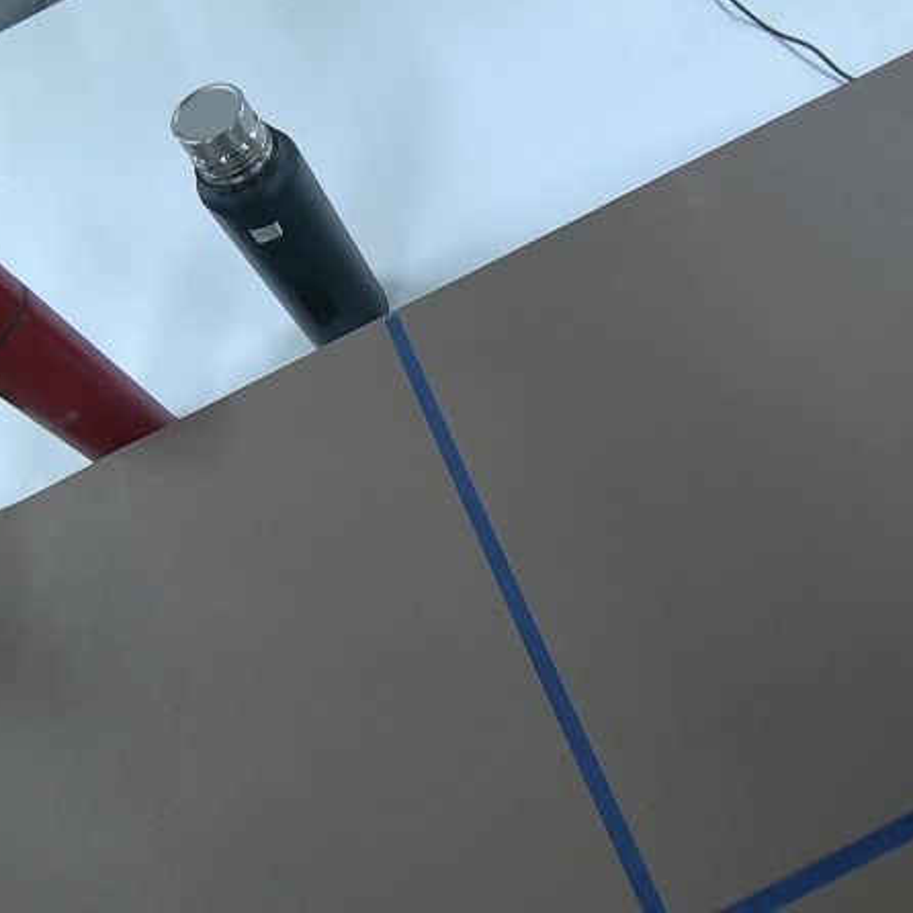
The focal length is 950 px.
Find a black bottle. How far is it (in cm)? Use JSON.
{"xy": [258, 185], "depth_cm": 59.0}
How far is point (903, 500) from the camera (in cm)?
50.3
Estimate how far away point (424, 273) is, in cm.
77.4
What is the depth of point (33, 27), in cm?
104.4
